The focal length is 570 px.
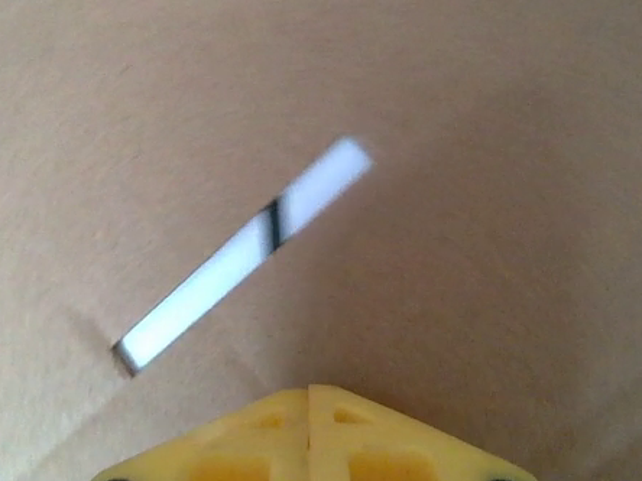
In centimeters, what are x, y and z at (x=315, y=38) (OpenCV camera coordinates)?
(-0.1, -3.4, 9.5)

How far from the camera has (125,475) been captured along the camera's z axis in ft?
0.216

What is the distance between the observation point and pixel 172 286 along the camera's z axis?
0.336 feet

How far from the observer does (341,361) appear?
0.098 meters

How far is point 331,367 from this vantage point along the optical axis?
0.098 m

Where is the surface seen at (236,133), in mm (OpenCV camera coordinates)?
(-15, -19, 98)

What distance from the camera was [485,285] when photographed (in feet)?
0.304

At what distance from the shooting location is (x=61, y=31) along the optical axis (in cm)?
10.3

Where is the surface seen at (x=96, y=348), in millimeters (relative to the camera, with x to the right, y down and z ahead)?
(-42, 20, 106)

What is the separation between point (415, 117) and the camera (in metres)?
0.093

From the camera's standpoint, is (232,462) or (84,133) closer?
(232,462)

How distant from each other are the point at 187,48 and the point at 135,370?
0.194 feet

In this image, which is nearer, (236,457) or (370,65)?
(236,457)

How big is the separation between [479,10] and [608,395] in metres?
0.063

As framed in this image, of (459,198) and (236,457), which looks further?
(459,198)

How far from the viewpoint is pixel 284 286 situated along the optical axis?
9.9 centimetres

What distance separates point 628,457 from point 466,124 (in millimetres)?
57

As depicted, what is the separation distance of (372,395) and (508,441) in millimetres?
22

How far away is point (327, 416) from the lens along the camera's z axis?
8.1 cm

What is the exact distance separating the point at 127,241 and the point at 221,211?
1.9cm

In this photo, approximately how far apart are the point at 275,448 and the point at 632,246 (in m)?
0.061
